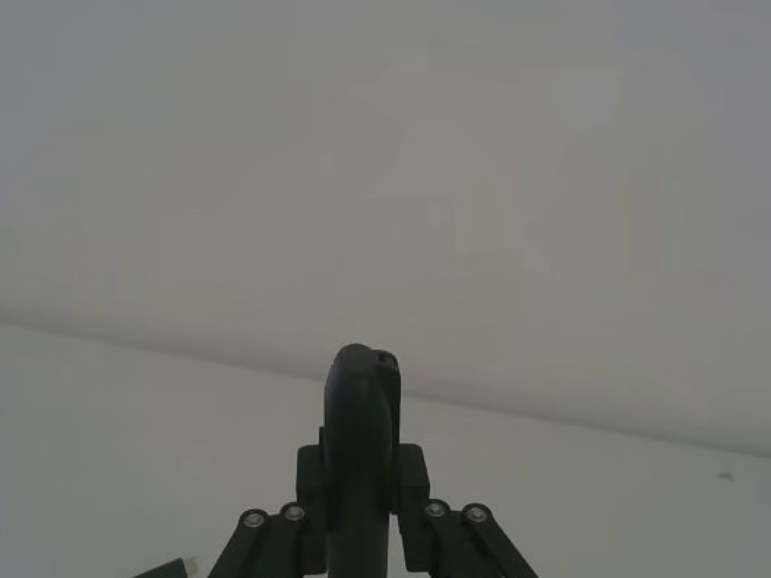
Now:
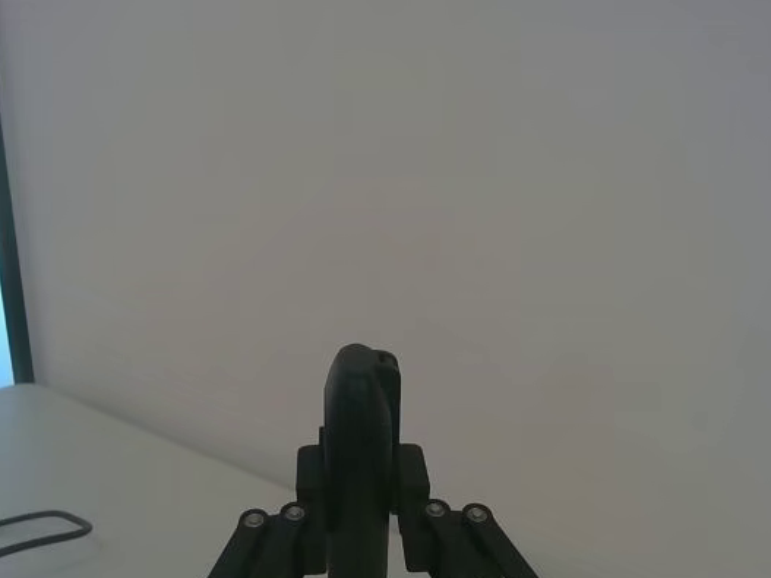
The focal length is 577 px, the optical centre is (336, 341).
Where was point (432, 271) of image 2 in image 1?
[258, 133]
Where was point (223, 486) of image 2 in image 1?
[105, 357]
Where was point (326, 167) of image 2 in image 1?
[155, 47]
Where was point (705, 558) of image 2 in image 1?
[490, 337]
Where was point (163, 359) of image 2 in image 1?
[30, 255]
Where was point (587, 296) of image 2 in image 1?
[380, 137]
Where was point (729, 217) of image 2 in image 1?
[470, 58]
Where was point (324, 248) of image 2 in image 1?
[164, 124]
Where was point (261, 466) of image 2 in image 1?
[139, 338]
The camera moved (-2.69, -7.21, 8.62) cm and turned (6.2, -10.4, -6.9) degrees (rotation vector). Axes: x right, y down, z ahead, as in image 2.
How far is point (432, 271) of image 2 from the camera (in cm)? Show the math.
In image 1: (258, 133)
Lens distortion: small
Without the rotation = (258, 133) rotated by (-6.2, 10.4, 6.9) degrees = (385, 201)
Disparity in y = 201 − 271 = -70 px
Pixels from centre = 201 − 341 = -140 px
Depth = (focal length × move down − pixels from centre × move ahead) / disparity = (577 × (-7.21) − (-140) × 8.62) / (-70) = (-4160.17 − (-1206.8)) / (-70) = -2953.37 / (-70) = 42.2 cm
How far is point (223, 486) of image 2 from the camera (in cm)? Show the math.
In image 1: (105, 357)
Lens distortion: small
Without the rotation = (105, 357) rotated by (-6.2, 10.4, 6.9) degrees = (214, 397)
Disparity in y = 397 − 486 = -89 px
Pixels from centre = 397 − 341 = 56 px
Depth = (focal length × move down − pixels from centre × move ahead) / disparity = (577 × (-7.21) − 56 × 8.62) / (-89) = (-4160.17 − 482.72) / (-89) = -4642.89 / (-89) = 52.2 cm
